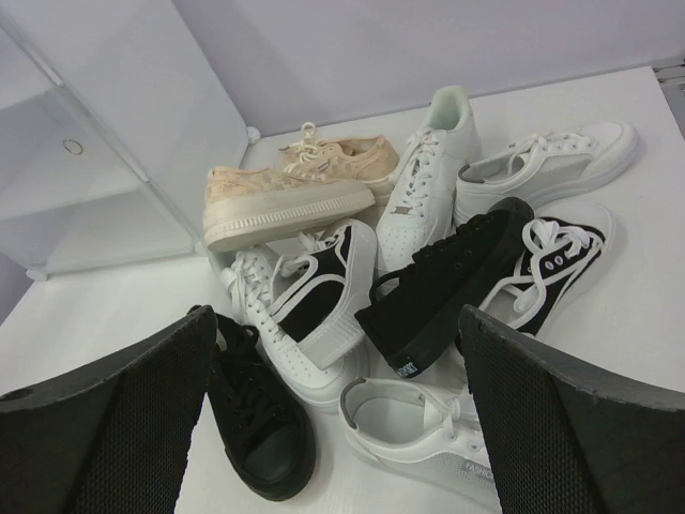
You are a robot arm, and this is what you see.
If a wiper moved rightward across the whole photo, which would it pass later, the white shoe seen at <550, 166> or the beige shoe seen at <260, 206>?
=> the white shoe
Of the beige shoe seen at <260, 206> or the black shoe seen at <412, 326>, which would a right-moving sweep hit last?
=> the black shoe
With the camera's rightward direction counted as positive, is the sideways correction the gripper needs to line up with the black shoe seen at <412, 326> positive or negative?
=> positive
